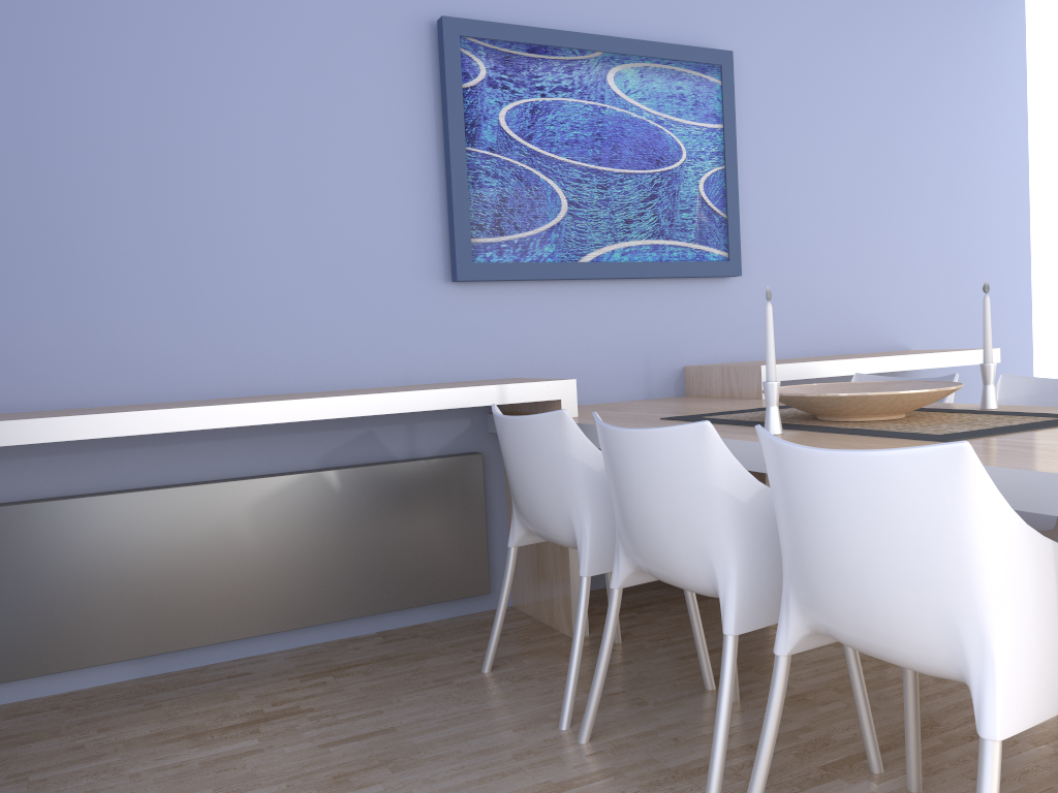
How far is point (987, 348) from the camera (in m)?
2.462
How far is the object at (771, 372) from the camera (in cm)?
214.6
